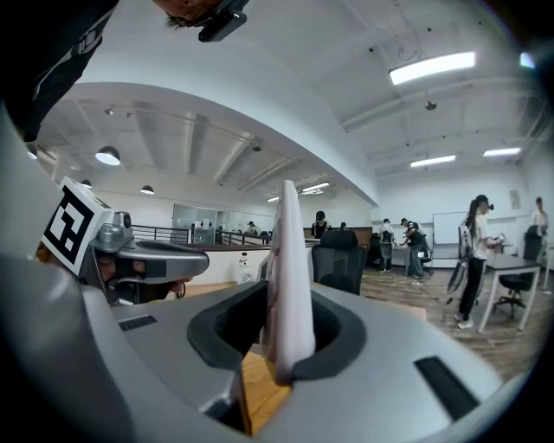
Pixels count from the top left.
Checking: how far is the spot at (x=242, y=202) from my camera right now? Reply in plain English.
The spot at (x=242, y=202) sits about 609 centimeters away.
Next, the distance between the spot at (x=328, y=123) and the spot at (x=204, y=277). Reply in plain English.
Looks like 276 centimeters.
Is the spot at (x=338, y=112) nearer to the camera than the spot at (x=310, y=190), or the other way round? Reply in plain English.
the spot at (x=338, y=112)
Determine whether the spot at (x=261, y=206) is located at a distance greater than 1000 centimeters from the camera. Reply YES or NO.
NO
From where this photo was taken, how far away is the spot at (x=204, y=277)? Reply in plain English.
It's about 69 centimeters away.
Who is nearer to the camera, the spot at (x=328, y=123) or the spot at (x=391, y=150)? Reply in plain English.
The spot at (x=328, y=123) sits closer.
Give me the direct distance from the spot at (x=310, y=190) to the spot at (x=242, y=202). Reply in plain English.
Approximately 319 centimeters.
